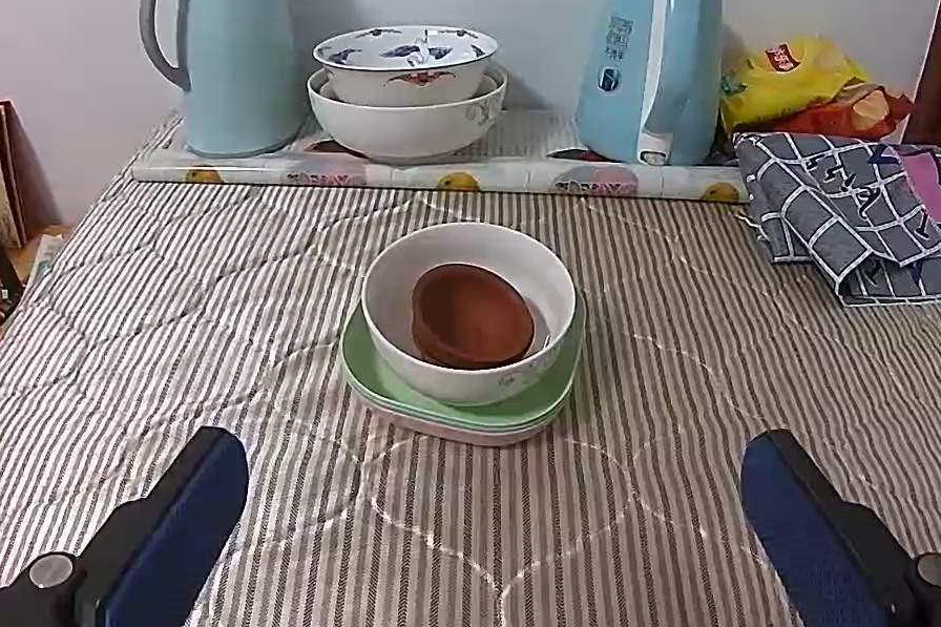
**Question:** Which way, right or left, is the wrong direction to pan the camera to centre the light blue kettle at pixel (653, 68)?
**Answer:** left

**Question:** For a grab at the centre of this view, which way would the grab be too far relative to the light blue kettle, right or left?
**Answer:** left

